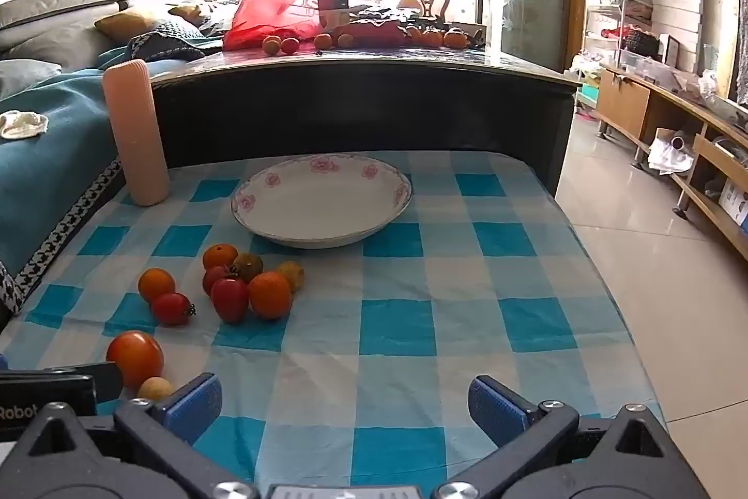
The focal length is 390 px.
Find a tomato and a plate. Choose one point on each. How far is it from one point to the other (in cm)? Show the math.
Tomato: pixel (136, 358), depth ≈ 22.1 cm
Plate: pixel (322, 199), depth ≈ 40.5 cm
Offset across the image ≈ 18.0 cm
Depth offset = 40.5 - 22.1 = 18.4 cm
Straight-line distance = sqrt(offset across the image^2 + depth offset^2) = sqrt(18.0^2 + 18.4^2) = 25.7 cm
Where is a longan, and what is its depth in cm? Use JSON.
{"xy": [155, 389], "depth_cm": 21.7}
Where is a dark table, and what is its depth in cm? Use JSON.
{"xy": [363, 101], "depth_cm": 44.0}
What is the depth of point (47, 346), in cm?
26.4
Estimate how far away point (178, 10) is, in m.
1.346
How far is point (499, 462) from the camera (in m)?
0.064
